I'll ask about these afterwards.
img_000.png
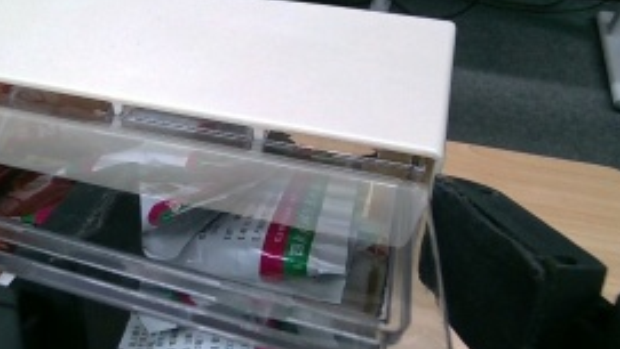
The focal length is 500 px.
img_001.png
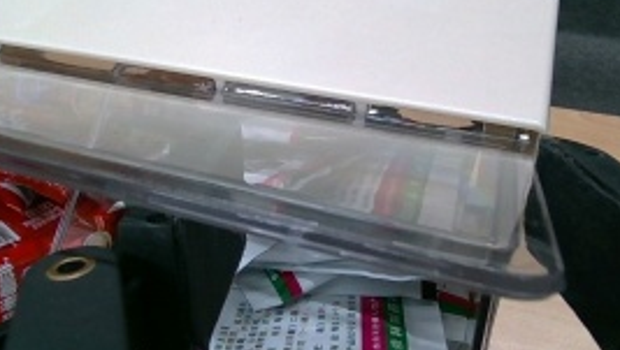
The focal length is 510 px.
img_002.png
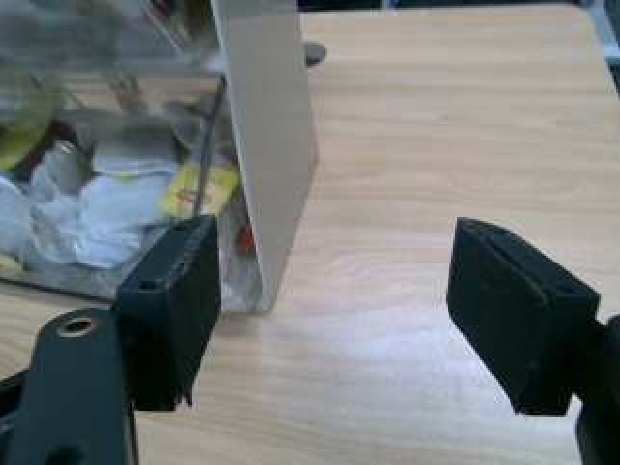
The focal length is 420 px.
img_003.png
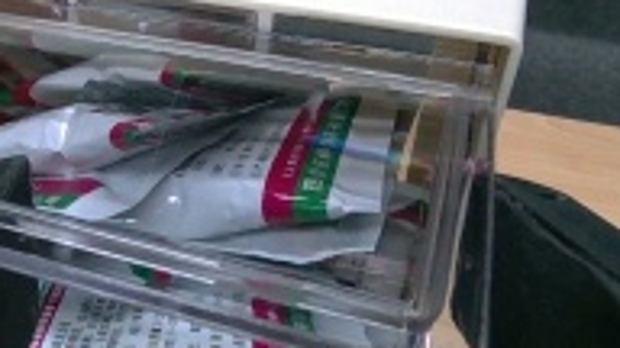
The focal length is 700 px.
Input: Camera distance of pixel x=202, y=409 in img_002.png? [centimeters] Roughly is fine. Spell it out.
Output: twenty centimetres
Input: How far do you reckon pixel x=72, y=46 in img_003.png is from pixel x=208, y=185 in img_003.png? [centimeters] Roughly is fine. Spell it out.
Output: five centimetres
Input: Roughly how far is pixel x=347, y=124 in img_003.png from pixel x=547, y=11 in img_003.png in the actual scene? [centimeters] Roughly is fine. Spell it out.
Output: one hundred sixty-three centimetres
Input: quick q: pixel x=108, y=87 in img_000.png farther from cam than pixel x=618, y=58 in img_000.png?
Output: no
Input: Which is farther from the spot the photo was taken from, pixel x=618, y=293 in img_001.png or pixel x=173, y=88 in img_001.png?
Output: pixel x=173, y=88 in img_001.png
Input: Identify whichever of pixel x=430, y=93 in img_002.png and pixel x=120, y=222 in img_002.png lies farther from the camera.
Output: pixel x=430, y=93 in img_002.png
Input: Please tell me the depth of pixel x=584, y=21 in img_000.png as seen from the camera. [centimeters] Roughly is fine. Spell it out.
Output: one hundred eighty centimetres
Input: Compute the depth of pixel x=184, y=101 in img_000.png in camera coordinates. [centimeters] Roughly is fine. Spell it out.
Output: fourteen centimetres
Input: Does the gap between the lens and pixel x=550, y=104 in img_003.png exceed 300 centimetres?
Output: no
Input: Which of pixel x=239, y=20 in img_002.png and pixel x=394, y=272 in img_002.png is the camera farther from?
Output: pixel x=394, y=272 in img_002.png
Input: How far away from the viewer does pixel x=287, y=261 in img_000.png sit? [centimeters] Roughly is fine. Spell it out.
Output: fourteen centimetres
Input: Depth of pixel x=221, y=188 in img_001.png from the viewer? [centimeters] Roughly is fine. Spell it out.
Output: nine centimetres
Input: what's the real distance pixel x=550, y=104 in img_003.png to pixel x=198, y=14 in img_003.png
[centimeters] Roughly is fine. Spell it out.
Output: one hundred forty centimetres
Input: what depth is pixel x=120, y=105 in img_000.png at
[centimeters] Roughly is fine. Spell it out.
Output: fourteen centimetres
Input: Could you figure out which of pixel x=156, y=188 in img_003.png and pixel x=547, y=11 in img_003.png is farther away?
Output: pixel x=547, y=11 in img_003.png
